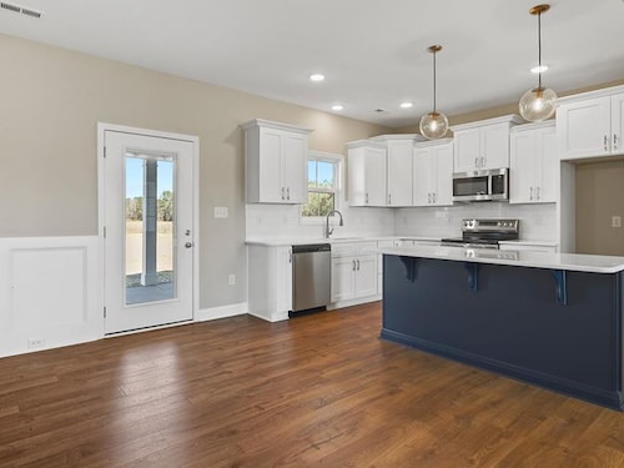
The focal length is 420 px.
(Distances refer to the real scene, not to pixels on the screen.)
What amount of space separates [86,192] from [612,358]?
4.39 meters

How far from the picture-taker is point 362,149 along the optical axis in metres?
6.17

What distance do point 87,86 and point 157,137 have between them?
0.78 m

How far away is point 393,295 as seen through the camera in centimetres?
401

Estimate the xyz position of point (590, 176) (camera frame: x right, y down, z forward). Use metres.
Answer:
(3.25, -0.67, 4.88)

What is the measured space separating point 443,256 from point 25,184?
11.8 ft

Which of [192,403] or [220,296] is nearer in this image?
[192,403]

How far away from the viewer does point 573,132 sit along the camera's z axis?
4.48 meters

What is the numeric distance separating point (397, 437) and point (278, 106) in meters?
4.34

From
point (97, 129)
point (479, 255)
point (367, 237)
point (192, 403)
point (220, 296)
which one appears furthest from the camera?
point (367, 237)

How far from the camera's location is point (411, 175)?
638 centimetres

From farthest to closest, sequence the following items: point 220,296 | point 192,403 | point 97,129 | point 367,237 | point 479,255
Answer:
point 367,237
point 220,296
point 97,129
point 479,255
point 192,403

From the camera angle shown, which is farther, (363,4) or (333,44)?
(333,44)

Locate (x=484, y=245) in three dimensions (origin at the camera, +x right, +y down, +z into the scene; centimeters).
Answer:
(222, 14, 538)

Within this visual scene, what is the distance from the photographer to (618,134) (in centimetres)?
417

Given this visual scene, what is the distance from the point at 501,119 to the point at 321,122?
238 centimetres

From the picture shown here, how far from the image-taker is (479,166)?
18.3ft

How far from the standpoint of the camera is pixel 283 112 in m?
5.55

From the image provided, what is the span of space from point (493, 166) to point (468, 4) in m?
2.83

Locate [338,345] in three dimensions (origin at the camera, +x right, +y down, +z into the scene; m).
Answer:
(0.25, 1.03, 3.92)

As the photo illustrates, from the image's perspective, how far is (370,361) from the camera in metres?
3.48

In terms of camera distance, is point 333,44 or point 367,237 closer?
point 333,44

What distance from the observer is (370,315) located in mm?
5152
